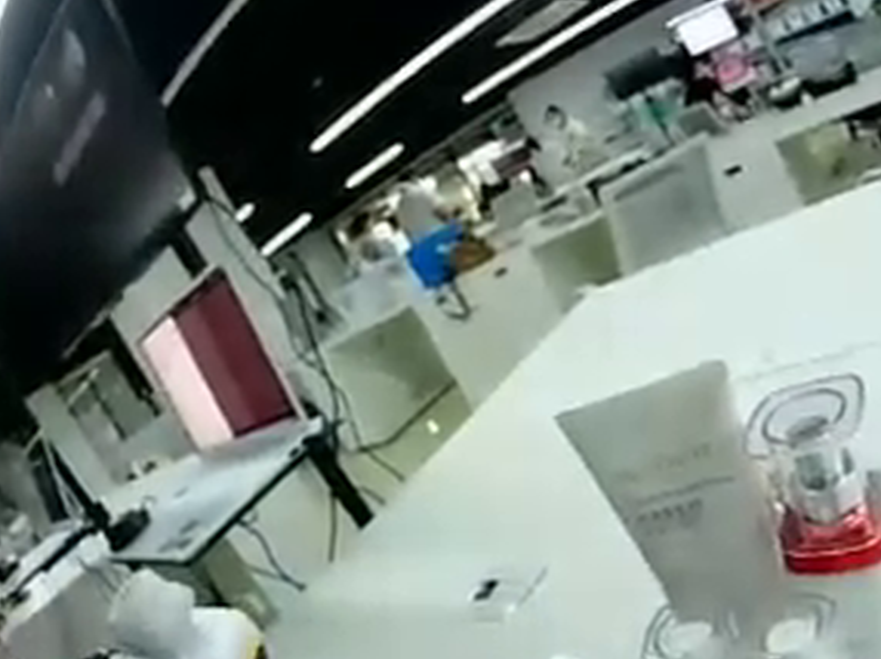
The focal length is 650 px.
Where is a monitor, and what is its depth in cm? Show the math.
Location: (204, 352)
Edges: (178, 303), (248, 434)
Size in pixels = sqrt((248 - 178)**2 + (434 - 303)**2) = 149 px
Real size ~ 21.7 cm
Distance from the camera = focal length * real size / size in pixels = 650 * 21.7 / 149 = 94.7 cm
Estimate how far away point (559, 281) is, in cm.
283.5
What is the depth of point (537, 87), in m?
5.371
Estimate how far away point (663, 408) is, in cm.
19.7
